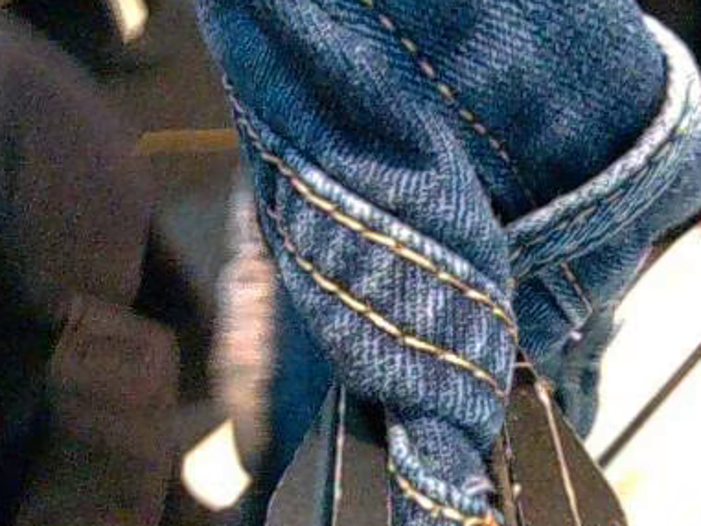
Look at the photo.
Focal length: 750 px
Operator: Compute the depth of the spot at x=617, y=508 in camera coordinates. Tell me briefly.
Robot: The spot at x=617, y=508 is at a depth of 7.4 cm.
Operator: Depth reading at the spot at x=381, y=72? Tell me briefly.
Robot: The camera is separated from the spot at x=381, y=72 by 7.6 cm.
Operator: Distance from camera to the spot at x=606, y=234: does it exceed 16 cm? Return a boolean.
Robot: False
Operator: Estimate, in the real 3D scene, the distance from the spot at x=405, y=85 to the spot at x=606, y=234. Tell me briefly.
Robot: Measured in 3D, the distance from the spot at x=405, y=85 to the spot at x=606, y=234 is 3.2 cm.
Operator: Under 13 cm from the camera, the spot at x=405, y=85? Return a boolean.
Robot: True
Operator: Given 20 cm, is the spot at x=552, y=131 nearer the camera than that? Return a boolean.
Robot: True
